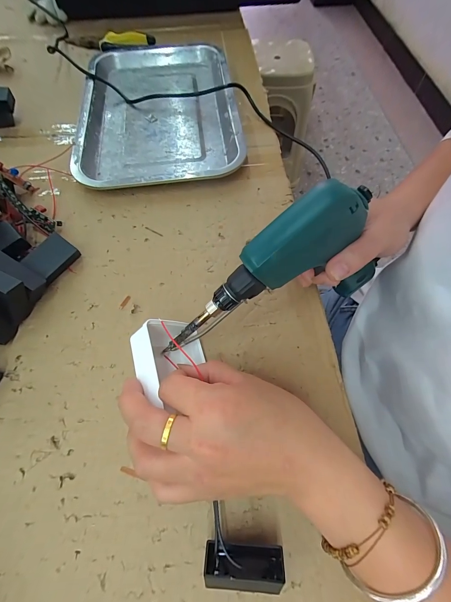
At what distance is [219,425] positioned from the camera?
149mm

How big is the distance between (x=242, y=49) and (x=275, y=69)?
0.678m

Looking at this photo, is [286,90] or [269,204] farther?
[286,90]

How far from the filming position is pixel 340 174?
1.497 metres

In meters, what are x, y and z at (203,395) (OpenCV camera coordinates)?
(-0.013, 0.055, 0.158)

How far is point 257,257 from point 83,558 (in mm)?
238

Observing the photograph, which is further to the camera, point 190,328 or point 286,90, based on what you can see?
point 286,90

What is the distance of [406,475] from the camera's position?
0.249m

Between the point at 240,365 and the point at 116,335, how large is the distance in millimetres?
118

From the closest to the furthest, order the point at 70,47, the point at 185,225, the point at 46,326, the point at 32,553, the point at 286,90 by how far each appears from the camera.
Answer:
the point at 32,553, the point at 46,326, the point at 185,225, the point at 70,47, the point at 286,90

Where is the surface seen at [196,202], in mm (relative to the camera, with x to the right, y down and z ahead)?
(-34, -116, 318)

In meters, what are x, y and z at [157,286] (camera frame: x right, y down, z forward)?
(-0.069, -0.015, 0.275)

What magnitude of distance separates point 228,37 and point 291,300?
522mm

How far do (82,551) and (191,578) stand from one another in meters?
0.077

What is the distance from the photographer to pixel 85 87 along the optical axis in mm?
395

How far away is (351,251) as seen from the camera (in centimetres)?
20.6

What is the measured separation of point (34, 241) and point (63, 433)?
8.17 inches

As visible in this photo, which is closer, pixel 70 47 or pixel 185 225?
pixel 185 225

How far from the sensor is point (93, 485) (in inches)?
7.96

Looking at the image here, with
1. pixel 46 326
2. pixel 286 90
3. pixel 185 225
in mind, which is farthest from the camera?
pixel 286 90

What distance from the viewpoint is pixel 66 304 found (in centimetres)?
26.5

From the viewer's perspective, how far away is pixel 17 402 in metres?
0.227

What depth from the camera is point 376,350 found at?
0.267m
